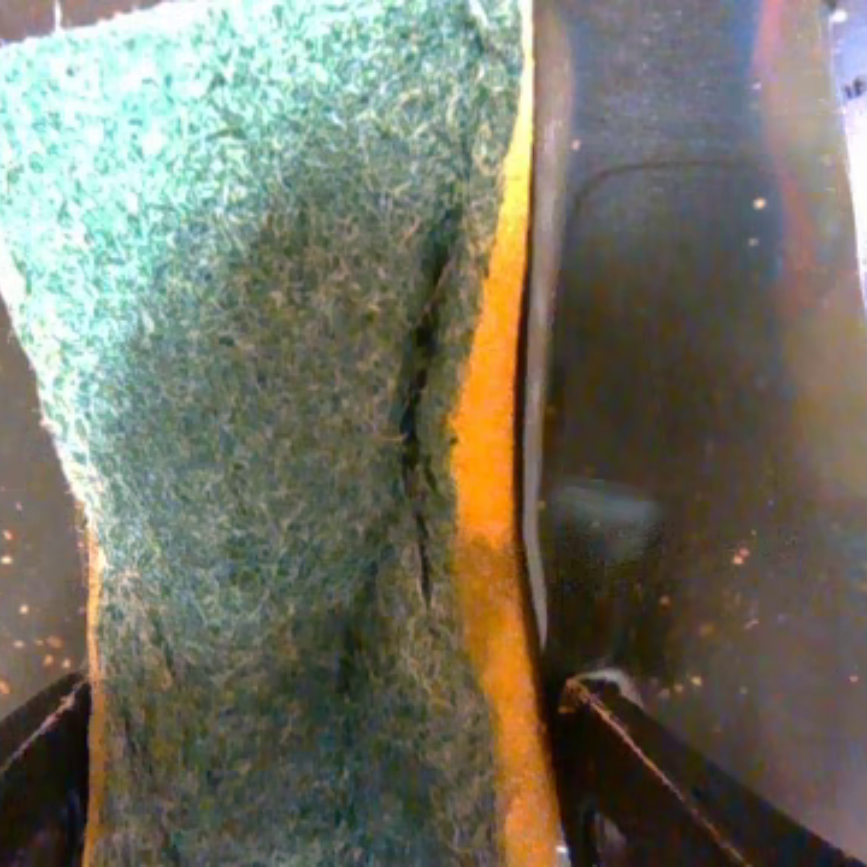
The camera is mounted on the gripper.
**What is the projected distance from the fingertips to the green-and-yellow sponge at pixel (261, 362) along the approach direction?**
1 cm

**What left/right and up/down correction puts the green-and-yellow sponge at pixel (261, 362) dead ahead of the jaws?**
1 cm left; 4 cm up

